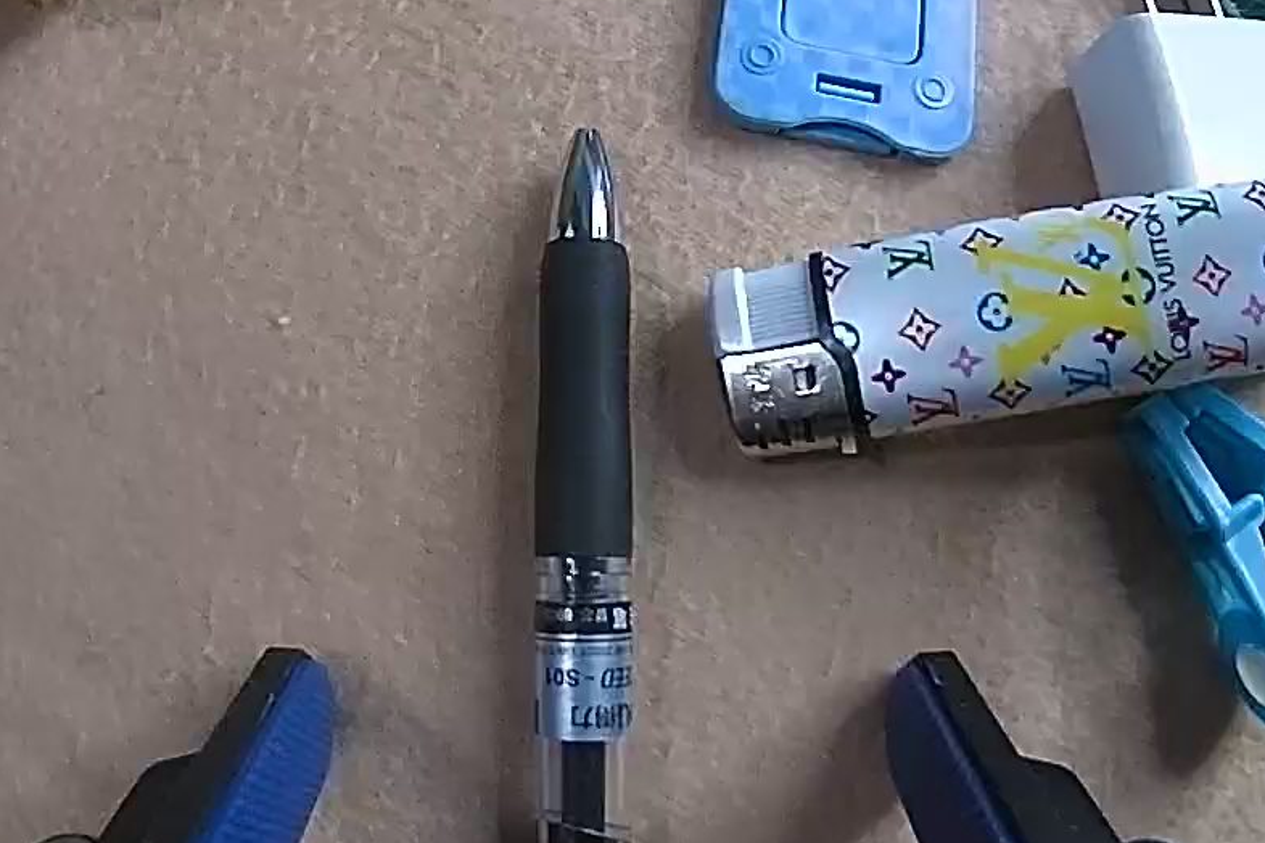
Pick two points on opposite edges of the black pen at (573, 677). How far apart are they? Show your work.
Actual span ≈ 1.1 cm
Endpoints: (535, 677), (634, 677)
Span in the image = 634 - 535 = 99 px
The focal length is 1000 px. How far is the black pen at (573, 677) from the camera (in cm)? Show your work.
Distance = focal length × actual span / span in the image = 1000 × 1.1 / 99 = 11.1 cm
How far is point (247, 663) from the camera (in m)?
0.119
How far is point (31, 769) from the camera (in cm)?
11.6
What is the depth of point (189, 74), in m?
0.131
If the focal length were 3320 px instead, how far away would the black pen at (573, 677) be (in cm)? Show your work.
Distance = focal length × actual span / span in the image = 3320 × 1.1 / 99 = 36.9 cm
